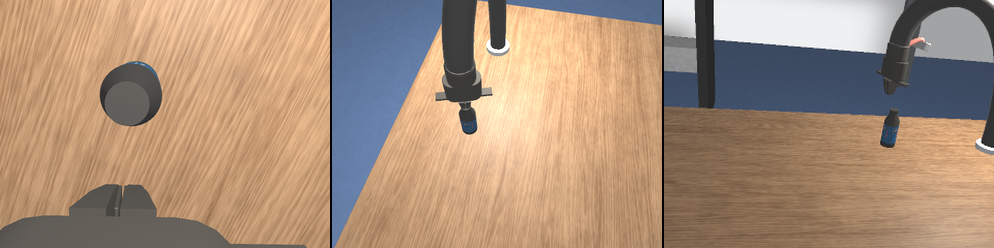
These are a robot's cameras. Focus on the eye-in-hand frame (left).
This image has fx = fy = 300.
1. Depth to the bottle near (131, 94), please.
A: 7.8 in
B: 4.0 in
A
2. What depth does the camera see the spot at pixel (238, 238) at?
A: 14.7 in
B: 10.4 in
A
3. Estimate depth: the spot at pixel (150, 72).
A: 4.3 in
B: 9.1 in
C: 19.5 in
B
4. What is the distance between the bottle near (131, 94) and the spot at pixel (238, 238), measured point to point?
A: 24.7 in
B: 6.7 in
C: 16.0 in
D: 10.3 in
D
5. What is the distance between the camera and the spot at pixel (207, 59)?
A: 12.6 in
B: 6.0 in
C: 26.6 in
A
